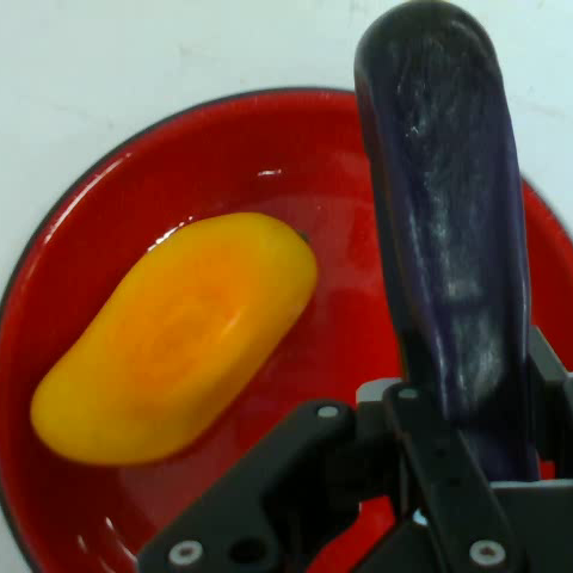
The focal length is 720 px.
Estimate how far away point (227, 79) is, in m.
0.334
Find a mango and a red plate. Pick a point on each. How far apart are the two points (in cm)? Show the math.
Mango: pixel (204, 307), depth ≈ 25.5 cm
Red plate: pixel (278, 154), depth ≈ 30.9 cm
Gap in the image plane ≈ 6.7 cm
Depth gap = 30.9 - 25.5 = 5.4 cm
Distance = sqrt(gap in the image plane^2 + depth gap^2) = sqrt(6.7^2 + 5.4^2) = 8.6 cm
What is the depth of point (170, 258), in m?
0.261
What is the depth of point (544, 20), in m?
0.357
